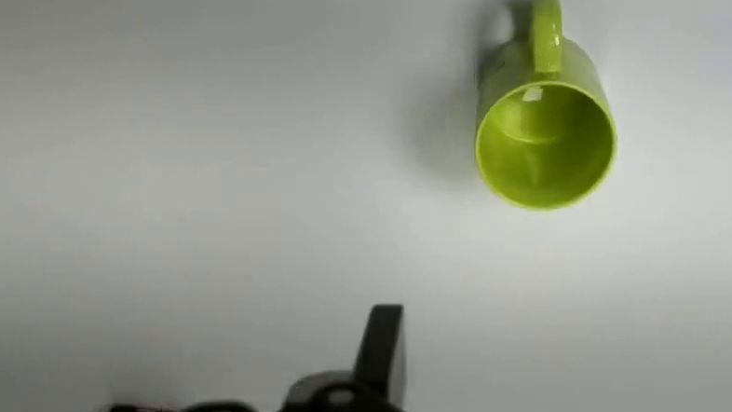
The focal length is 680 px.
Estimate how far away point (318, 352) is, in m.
0.644
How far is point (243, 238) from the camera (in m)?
0.572
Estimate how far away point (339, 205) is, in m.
0.550
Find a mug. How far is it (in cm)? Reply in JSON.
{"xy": [543, 148], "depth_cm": 50.0}
